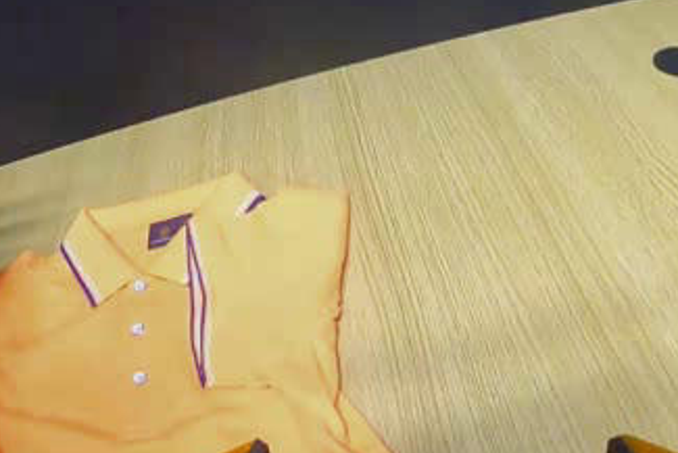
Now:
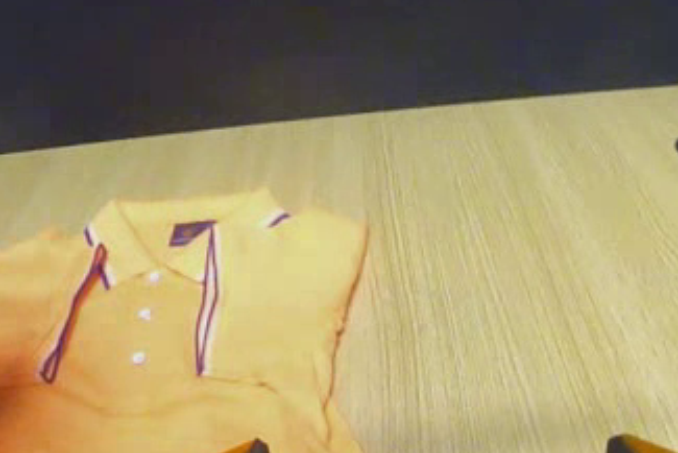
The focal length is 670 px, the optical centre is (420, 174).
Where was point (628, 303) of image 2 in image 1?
[632, 245]
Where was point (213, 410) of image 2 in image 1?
[223, 421]
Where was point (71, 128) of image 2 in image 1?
[30, 135]
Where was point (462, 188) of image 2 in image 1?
[438, 141]
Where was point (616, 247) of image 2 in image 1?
[609, 185]
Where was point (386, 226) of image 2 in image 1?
[367, 191]
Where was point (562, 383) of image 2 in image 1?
[575, 337]
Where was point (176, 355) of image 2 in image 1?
[176, 368]
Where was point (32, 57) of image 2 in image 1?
out of view
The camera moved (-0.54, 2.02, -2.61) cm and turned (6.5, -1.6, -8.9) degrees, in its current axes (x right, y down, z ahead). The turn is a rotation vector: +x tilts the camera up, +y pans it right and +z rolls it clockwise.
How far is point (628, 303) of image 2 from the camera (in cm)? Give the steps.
In image 1: (632, 245)
Lens distortion: too large to triangulate
Depth by eye ≈ 41.1 cm
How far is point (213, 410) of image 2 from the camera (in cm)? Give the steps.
In image 1: (223, 421)
Lens distortion: too large to triangulate
Depth by eye ≈ 34.9 cm
